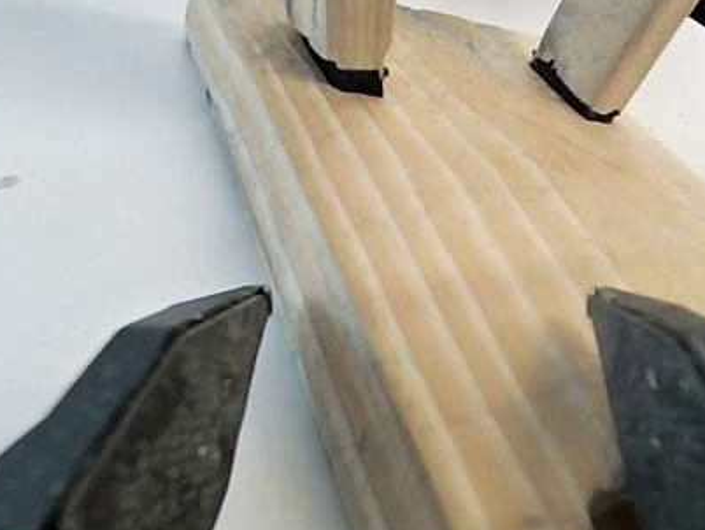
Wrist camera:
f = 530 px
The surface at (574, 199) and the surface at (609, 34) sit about 3.7 in from each other.
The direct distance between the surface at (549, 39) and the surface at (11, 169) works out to 7.9 in.
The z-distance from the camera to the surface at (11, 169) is 5.5 in.
